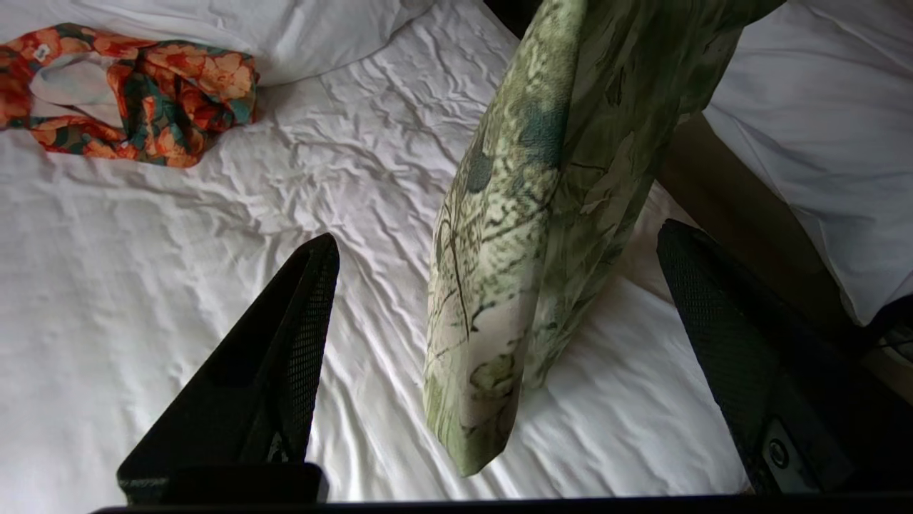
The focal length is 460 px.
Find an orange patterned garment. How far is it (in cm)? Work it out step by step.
Position in the image: (182, 83)
Opposite edges: (117, 158), (132, 38)
Size in the image = √((132 − 117)² + (158 − 38)²) = 121 px
Actual size ≈ 21.2 cm
Distance from the camera = focal length × actual size / size in the image = 460 × 21.2 / 121 = 80.6 cm
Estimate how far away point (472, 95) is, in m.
0.955
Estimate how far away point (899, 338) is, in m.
1.251
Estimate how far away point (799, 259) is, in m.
1.467
